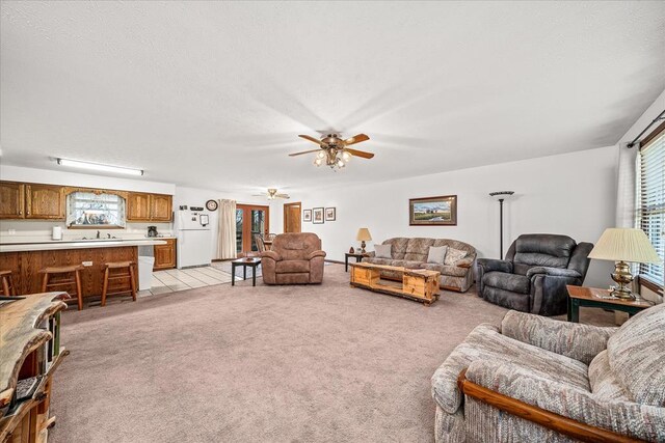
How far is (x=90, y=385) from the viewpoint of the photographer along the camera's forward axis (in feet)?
6.26

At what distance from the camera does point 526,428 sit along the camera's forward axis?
102 centimetres

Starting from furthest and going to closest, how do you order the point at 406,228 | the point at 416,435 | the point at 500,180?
the point at 406,228
the point at 500,180
the point at 416,435

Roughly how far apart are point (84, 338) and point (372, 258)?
4.65 meters

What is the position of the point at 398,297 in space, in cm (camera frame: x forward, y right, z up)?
(427, 110, -127)

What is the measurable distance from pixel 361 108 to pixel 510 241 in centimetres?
412

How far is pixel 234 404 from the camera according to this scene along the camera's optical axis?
1720mm

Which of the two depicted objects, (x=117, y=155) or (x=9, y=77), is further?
(x=117, y=155)

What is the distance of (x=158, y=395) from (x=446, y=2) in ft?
10.00

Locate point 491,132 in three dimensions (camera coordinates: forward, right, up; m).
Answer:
(3.28, 2.04, 1.15)

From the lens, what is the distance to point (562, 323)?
173cm

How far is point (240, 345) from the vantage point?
99.3 inches

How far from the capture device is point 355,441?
143 cm

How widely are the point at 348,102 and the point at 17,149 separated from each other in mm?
5289

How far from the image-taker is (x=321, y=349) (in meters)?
2.47

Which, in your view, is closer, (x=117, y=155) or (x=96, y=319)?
(x=96, y=319)

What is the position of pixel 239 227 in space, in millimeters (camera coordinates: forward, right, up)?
(9102, -3309, -222)

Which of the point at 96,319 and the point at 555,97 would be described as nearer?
the point at 555,97

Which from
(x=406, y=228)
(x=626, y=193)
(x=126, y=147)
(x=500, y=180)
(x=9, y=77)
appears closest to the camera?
(x=9, y=77)

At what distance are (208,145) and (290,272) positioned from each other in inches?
105

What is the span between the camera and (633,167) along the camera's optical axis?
125 inches

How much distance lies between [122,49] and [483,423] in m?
2.97

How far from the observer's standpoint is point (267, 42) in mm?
1657
